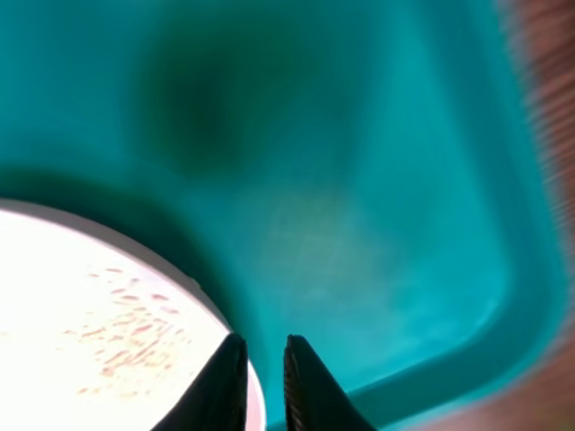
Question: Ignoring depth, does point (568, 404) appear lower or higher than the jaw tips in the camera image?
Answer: lower

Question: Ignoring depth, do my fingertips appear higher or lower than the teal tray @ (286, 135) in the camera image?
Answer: lower

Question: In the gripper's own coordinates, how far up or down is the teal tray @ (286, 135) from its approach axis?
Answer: up 4.2cm

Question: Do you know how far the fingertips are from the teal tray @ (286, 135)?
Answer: approx. 6.6cm

